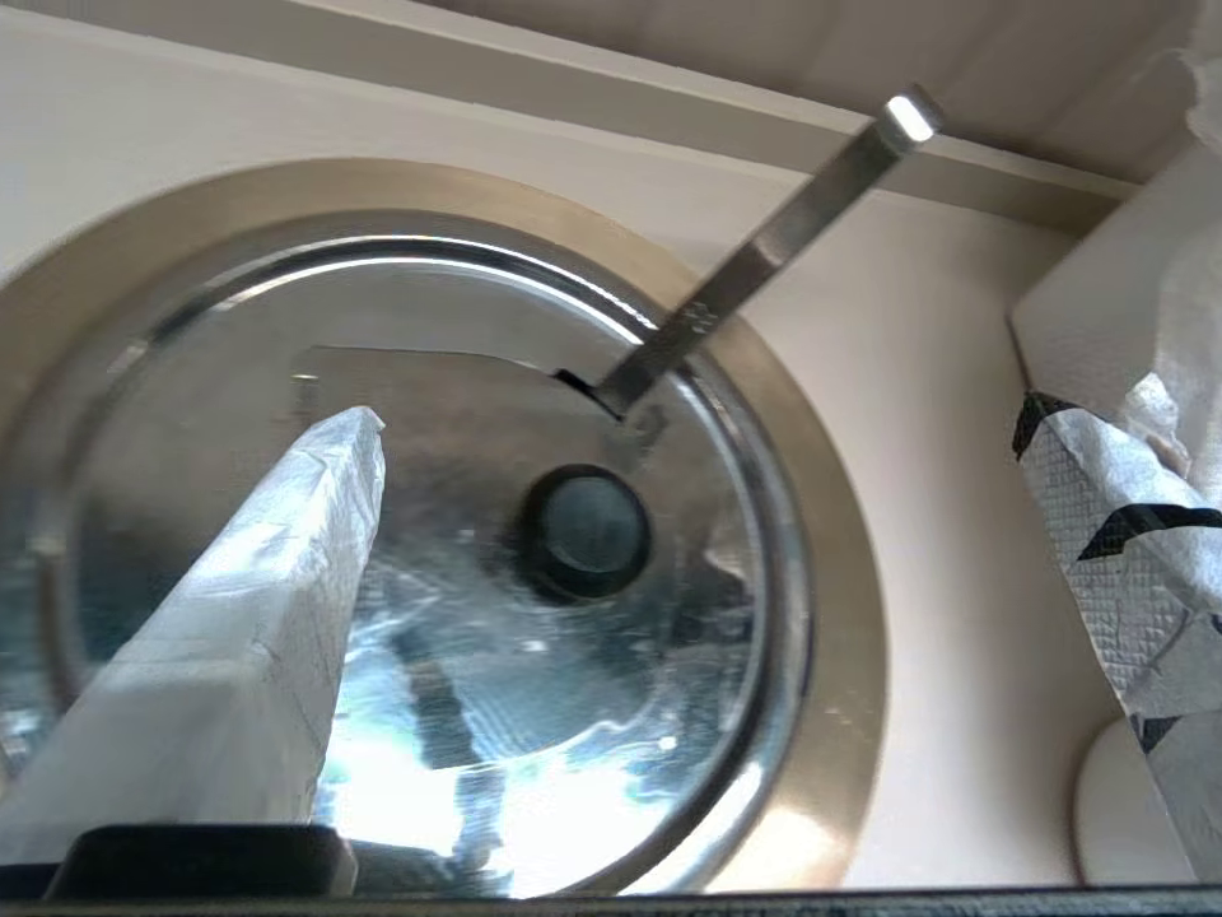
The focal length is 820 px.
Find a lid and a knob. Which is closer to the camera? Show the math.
Lid: at (433, 712), depth ≈ 22.7 cm
Knob: at (583, 531), depth ≈ 25.3 cm
Compare the depths: 22.7 < 25.3
Closer: lid
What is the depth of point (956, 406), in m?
0.370
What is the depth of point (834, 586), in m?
0.299
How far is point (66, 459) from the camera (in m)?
0.216
